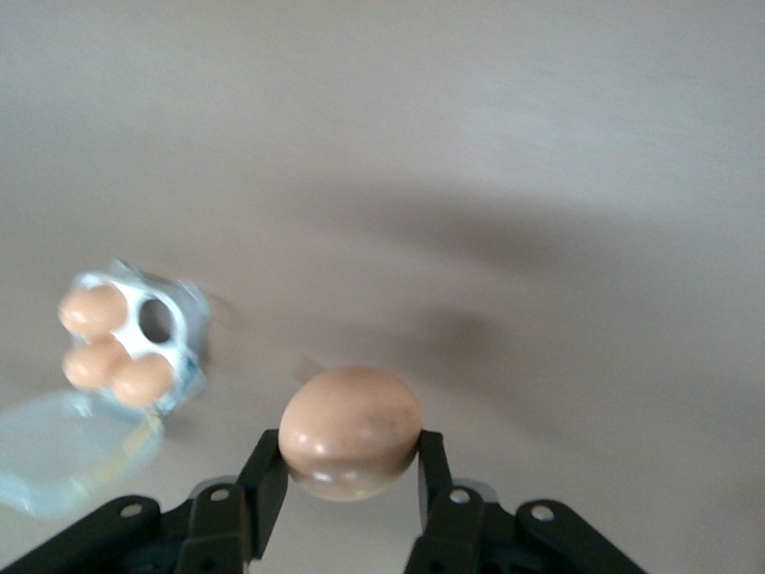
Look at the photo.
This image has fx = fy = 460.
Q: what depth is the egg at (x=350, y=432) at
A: About 13 cm.
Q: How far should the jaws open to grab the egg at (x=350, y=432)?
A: About 4 cm.
